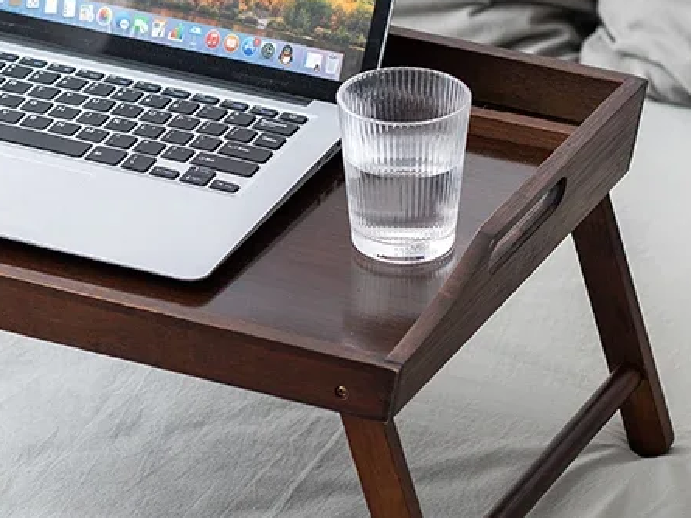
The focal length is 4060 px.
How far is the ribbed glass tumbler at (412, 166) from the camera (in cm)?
231.1
